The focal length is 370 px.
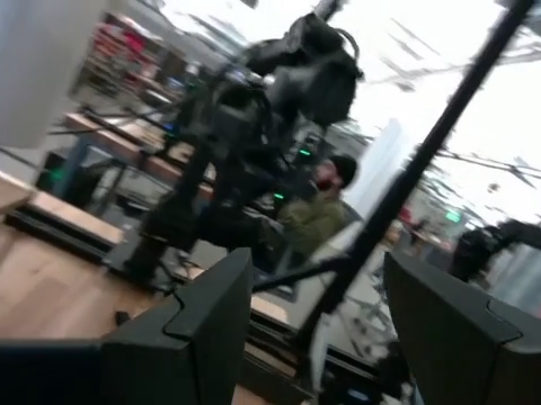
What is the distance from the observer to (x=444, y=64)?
392.1cm

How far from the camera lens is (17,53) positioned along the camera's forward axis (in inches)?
18.21

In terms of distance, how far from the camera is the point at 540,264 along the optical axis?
1842 millimetres

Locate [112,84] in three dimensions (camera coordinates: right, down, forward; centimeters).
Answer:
(-190.7, -142.1, 446.9)

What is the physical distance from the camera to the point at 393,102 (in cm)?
422.9

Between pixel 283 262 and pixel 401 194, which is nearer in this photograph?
pixel 401 194

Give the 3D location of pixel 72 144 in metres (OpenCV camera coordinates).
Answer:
(-0.923, -0.271, 1.734)

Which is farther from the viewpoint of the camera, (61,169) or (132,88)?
(132,88)

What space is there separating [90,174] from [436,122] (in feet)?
6.054

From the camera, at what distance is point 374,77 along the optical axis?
419.5cm

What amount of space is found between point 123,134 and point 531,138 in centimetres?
389.1

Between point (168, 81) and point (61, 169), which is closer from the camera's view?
point (61, 169)

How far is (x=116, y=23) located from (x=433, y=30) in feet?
11.737

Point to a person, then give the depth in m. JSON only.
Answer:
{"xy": [320, 208], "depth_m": 2.259}

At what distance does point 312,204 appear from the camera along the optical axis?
230.0 cm

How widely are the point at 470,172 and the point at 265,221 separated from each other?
314.7 cm

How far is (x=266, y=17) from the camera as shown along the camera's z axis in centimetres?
437.1

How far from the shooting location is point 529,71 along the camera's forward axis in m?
3.153
